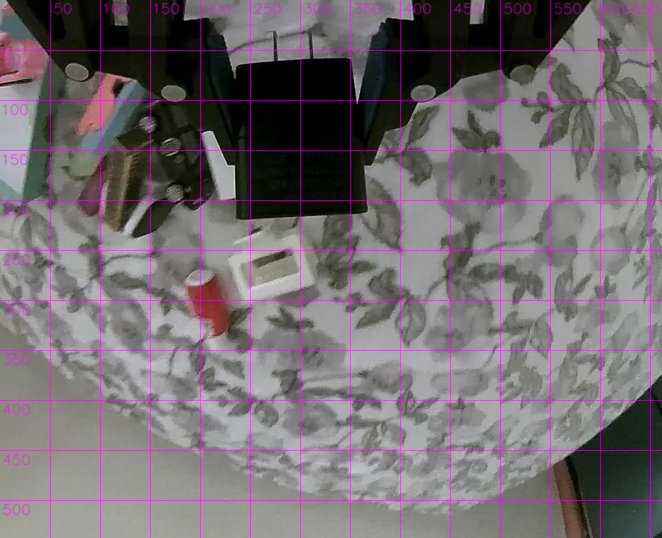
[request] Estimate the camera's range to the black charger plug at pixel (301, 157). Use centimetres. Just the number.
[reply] 10.0
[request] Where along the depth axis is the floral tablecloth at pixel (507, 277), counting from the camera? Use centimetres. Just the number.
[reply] 23.9
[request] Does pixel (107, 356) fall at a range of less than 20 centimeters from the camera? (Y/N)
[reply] N
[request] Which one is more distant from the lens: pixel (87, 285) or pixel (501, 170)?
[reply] pixel (87, 285)
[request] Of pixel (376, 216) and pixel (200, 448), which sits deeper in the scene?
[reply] pixel (200, 448)
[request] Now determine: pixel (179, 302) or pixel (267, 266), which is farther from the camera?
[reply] pixel (179, 302)
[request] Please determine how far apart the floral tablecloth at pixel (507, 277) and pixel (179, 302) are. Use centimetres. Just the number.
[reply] 26.8
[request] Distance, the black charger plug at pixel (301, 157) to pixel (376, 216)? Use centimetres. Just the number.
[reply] 12.3
